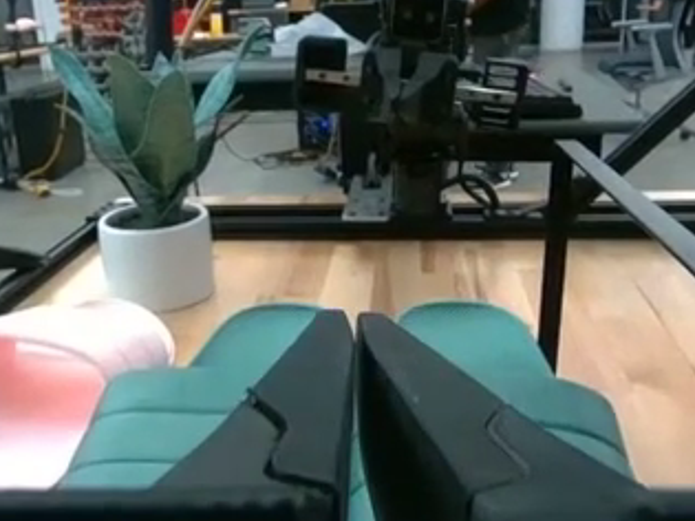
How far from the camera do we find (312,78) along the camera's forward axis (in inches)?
23.32

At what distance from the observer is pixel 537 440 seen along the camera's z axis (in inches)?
2.73

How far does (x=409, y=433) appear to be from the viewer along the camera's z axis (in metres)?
0.076

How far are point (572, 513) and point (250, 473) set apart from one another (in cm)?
2.7

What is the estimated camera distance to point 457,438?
6.9cm

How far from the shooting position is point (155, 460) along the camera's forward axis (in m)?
0.264

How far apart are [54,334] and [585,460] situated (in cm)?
35.9

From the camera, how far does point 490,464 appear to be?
6.4 cm

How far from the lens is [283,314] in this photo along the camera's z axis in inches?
16.11

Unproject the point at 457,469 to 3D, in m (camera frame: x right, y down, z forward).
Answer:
(0.009, 0.018, 0.064)

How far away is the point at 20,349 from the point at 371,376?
1.118 ft

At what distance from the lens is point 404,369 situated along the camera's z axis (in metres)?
0.085

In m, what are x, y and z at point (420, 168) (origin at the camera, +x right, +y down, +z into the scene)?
(0.075, -0.097, 0.761)

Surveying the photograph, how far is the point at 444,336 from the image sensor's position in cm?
37.6

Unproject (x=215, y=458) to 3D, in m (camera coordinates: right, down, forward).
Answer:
(-0.012, 0.017, 0.063)
